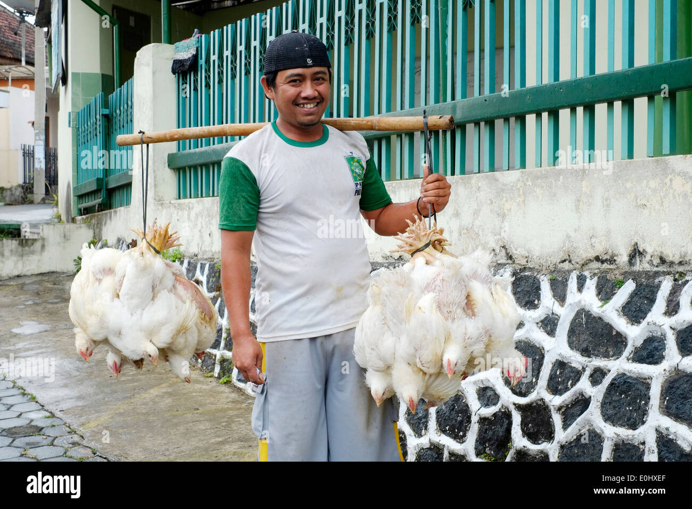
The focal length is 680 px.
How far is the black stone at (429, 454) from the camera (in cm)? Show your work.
Opposite edges: (416, 454), (443, 453)
Real size ≈ 16.4 cm
Size in pixels = √((443 − 416)² + (454 − 453)²) = 27 px
Depth = focal length × real size ÷ size in pixels = 680 × 16.4 ÷ 27 = 413.0 cm
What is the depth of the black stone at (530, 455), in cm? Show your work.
Opposite edges: (512, 457), (549, 457)
Real size ≈ 19.4 cm
Size in pixels = 549 − 512 = 37 px
Depth = focal length × real size ÷ size in pixels = 680 × 19.4 ÷ 37 = 356.5 cm
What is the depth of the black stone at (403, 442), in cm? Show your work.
Opposite edges: (401, 430), (405, 461)
Real size ≈ 19.5 cm
Size in pixels = √((405 − 401)² + (461 − 430)²) = 31 px
Depth = focal length × real size ÷ size in pixels = 680 × 19.5 ÷ 31 = 427.7 cm
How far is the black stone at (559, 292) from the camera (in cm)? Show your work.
Opposite edges: (561, 277), (561, 305)
Real size ≈ 14.9 cm
Size in pixels = 305 − 277 = 28 px
Depth = focal length × real size ÷ size in pixels = 680 × 14.9 ÷ 28 = 361.9 cm
